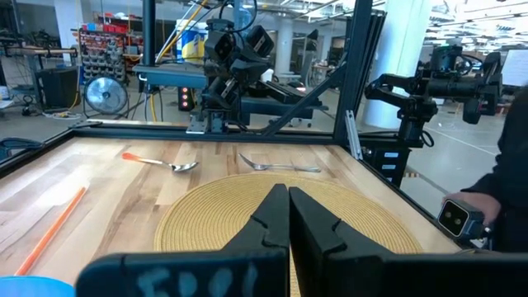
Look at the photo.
Would a person facing the camera need to reach to their left to get the thin orange stick seen at (35,254)?
No
After a left-right flip of the picture, where would the thin orange stick seen at (35,254) sit relative to the utensil seen at (257,166): right or left?
Right
